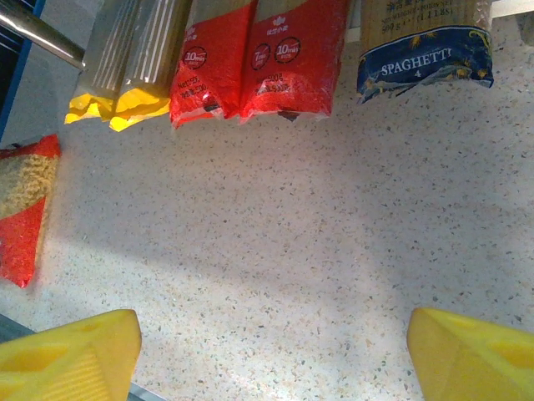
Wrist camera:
In the gripper frame, how far must I translate up or down so I'm aligned with the red pack seen at (295, 45)? Measure in mm. Number only. Positive means down.
-71
Project the fingertip-to-red pack seen at (295, 45) vector onto the approach axis: how long is it? Measure in mm. Number only.
188
Relative to my gripper, is the red pack seen at (295, 45) on the left or the right?
right
